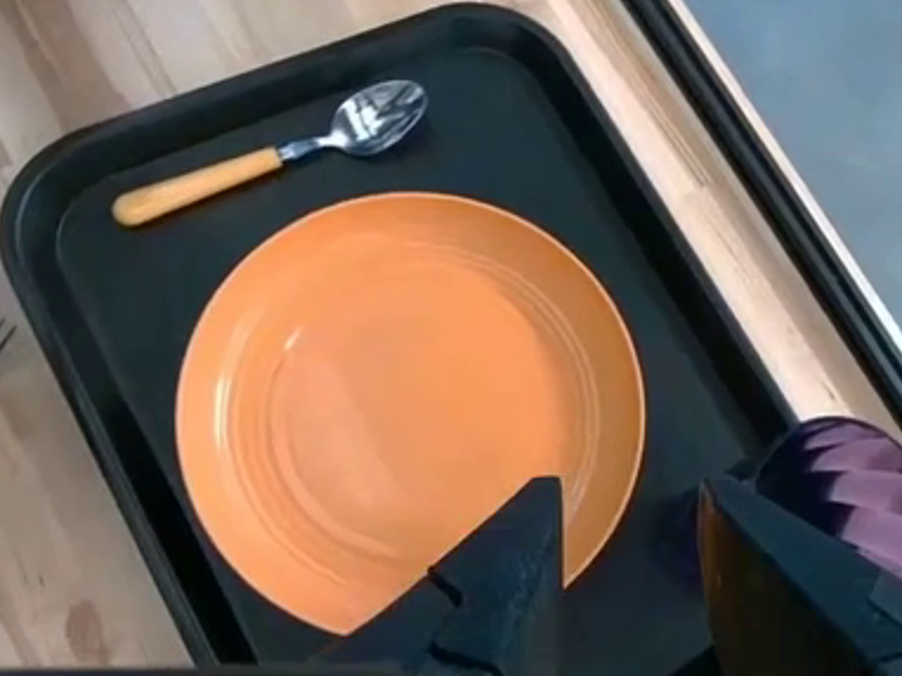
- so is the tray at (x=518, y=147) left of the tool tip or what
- yes
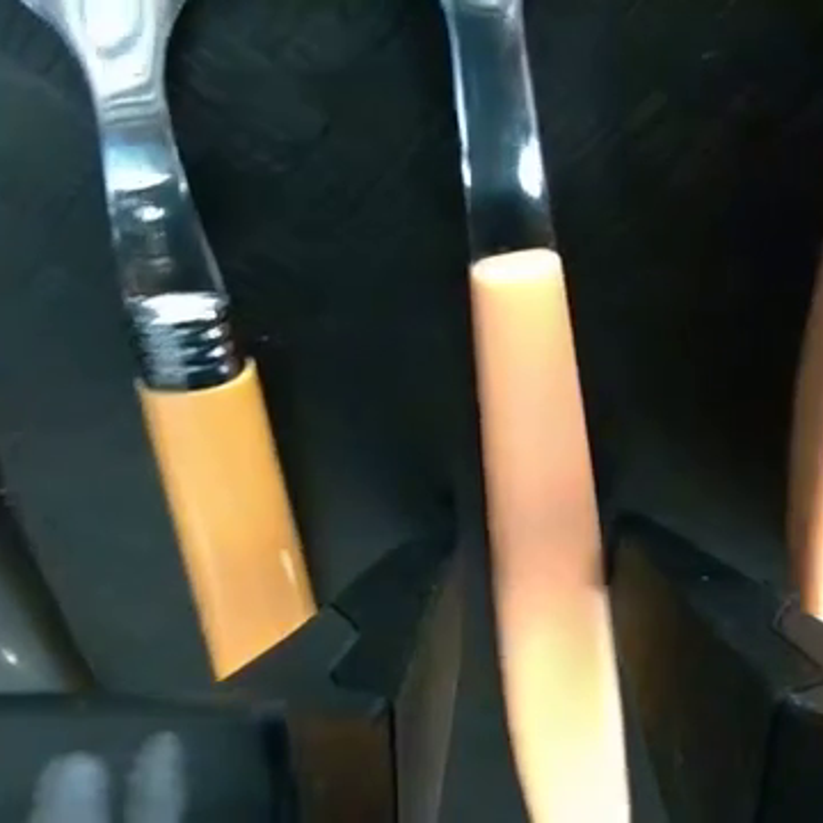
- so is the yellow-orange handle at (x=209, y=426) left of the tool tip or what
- yes
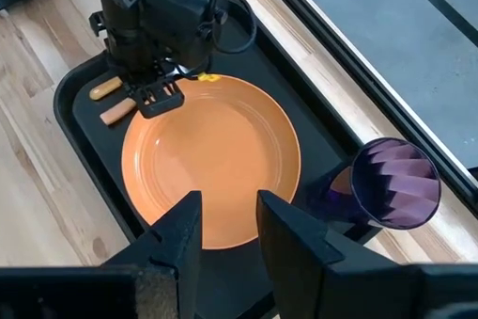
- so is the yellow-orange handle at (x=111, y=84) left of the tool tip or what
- yes
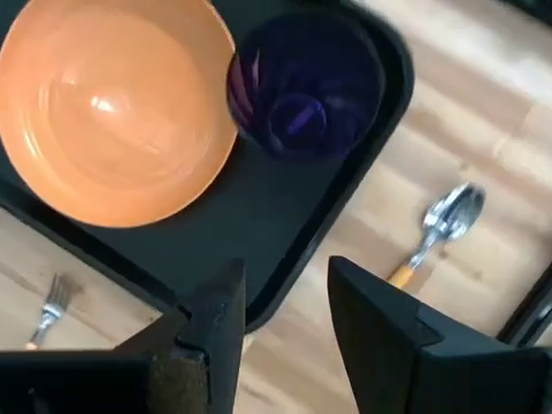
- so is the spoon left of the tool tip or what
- no
